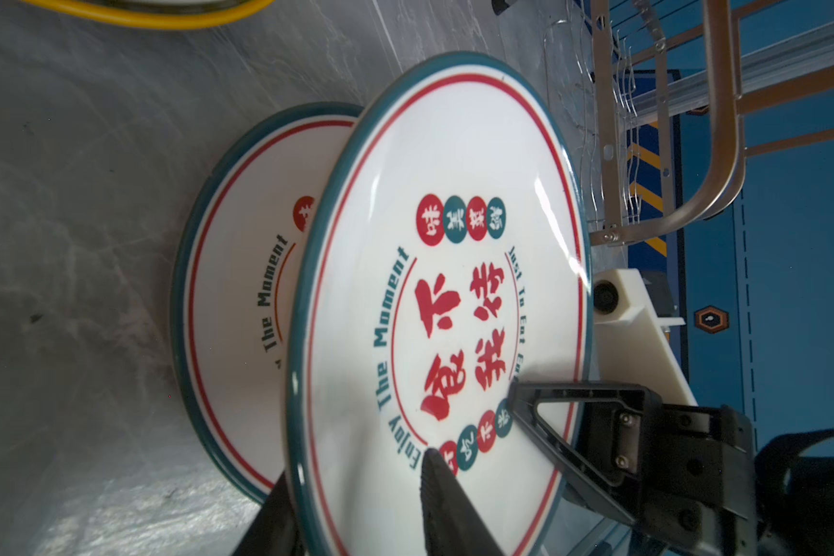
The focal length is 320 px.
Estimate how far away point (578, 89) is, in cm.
47.4
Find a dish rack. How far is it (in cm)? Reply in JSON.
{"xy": [606, 69], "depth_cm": 26.3}
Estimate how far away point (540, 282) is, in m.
0.18
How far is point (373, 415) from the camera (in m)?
0.10
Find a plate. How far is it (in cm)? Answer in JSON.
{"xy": [240, 253], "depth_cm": 14.9}
